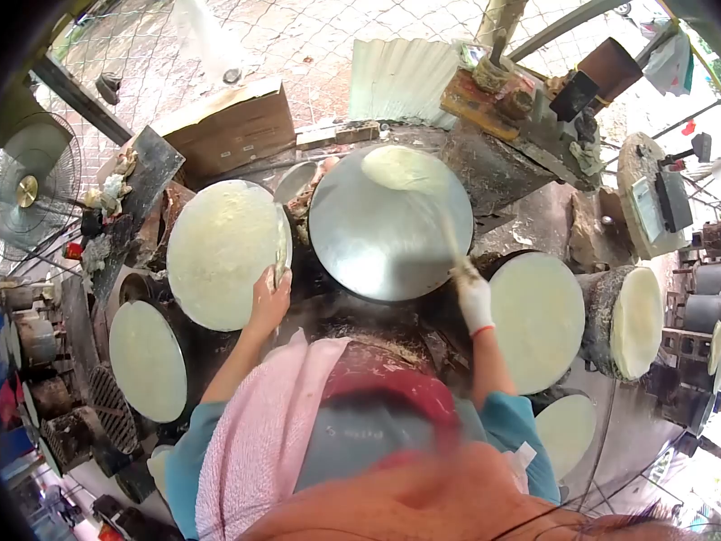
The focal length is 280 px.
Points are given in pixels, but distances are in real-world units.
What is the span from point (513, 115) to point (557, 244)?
3.969ft

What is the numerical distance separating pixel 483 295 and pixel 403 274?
18.6 cm

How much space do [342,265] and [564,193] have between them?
5.179 feet

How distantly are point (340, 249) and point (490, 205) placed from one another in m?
0.593

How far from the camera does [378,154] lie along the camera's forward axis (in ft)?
2.094

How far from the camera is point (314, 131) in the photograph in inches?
55.22

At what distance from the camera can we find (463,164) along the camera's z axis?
0.772 metres

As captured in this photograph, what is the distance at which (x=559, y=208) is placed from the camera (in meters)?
1.392

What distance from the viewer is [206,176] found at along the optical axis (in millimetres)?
1467

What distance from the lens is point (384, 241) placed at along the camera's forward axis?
628 millimetres

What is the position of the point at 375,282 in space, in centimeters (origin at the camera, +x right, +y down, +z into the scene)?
(3.5, 2.7, 63.3)

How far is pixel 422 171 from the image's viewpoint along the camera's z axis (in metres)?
0.627

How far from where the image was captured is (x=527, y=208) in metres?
1.383

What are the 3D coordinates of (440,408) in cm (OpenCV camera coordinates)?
(9.2, 16.2, 28.7)

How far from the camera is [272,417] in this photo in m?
0.213

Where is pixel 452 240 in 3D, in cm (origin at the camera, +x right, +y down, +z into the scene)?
(20.3, -6.8, 59.2)

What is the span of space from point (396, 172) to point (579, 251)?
1308mm
